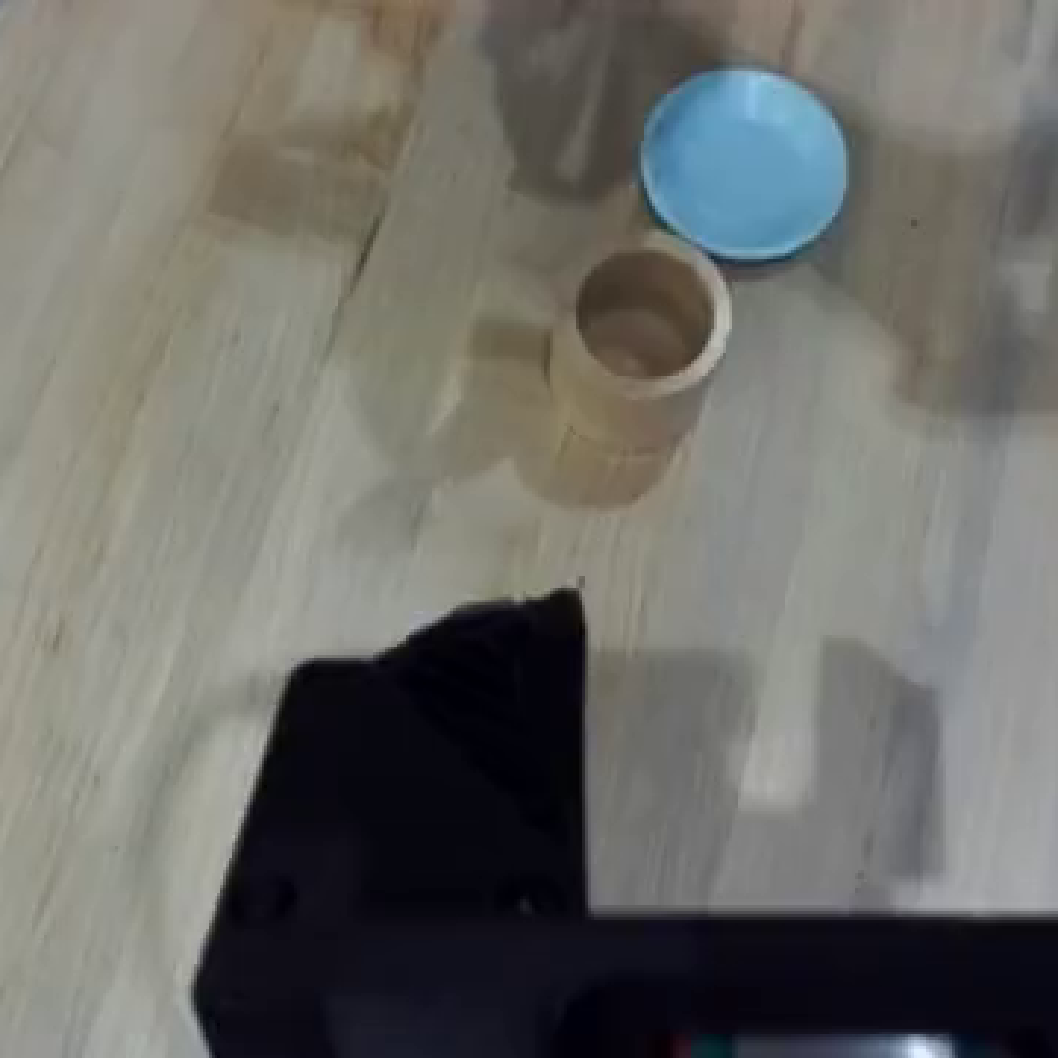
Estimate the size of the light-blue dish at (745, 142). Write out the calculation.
Real span ~ 7.8 cm
Edge pixels: (642, 164), (847, 164)
Apparent span = 847 - 642 = 205 px
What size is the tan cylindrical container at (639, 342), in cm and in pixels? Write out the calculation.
Real span ~ 6.9 cm
Edge pixels: (601, 438), (678, 241)
Apparent span = sqrt((678 - 601)**2 + (438 - 241)**2) = 212 px
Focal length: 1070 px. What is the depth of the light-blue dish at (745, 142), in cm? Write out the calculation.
Depth = focal length * real span / apparent span = 1070 * 7.8 / 205 = 40.7 cm
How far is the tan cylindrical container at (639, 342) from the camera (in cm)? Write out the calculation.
Depth = focal length * real span / apparent span = 1070 * 6.9 / 212 = 34.8 cm
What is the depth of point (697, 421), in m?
0.392
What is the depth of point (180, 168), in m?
0.401
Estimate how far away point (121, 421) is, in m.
0.379
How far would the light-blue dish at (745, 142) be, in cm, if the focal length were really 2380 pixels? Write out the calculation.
Depth = focal length * real span / apparent span = 2380 * 7.8 / 205 = 90.6 cm
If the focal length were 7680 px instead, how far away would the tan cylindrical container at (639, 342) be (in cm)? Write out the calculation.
Depth = focal length * real span / apparent span = 7680 * 6.9 / 212 = 250.0 cm
